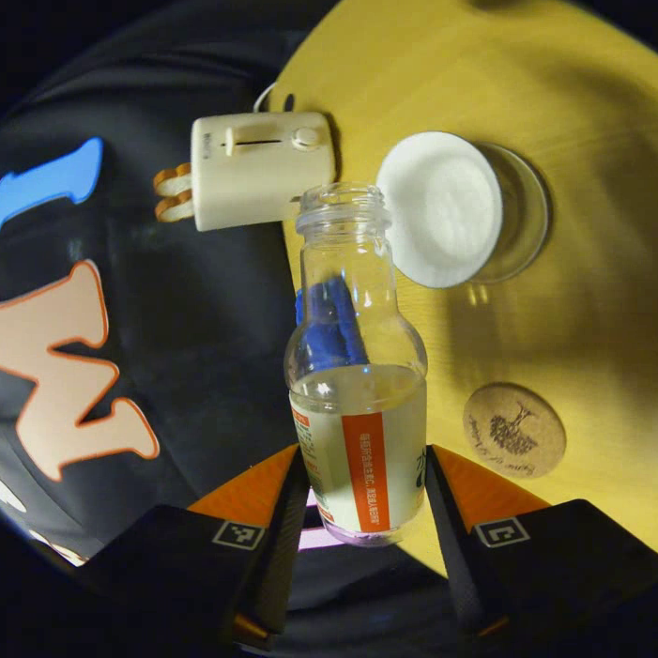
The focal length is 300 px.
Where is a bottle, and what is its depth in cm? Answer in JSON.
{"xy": [356, 365], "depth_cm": 9.9}
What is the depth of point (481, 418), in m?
0.22
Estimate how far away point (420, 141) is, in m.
0.14
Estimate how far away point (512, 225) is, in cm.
15.0
